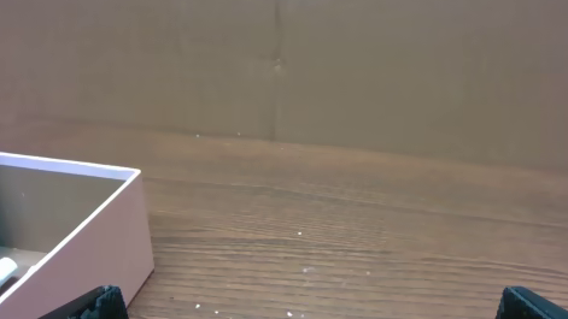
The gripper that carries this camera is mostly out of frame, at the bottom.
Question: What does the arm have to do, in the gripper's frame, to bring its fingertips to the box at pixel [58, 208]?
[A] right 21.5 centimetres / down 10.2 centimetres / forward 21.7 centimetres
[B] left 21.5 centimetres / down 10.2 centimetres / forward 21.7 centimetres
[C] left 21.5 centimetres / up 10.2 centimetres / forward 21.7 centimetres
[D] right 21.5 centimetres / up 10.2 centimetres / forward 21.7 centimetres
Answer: B

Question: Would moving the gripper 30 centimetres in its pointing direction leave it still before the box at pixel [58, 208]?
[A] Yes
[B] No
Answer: B

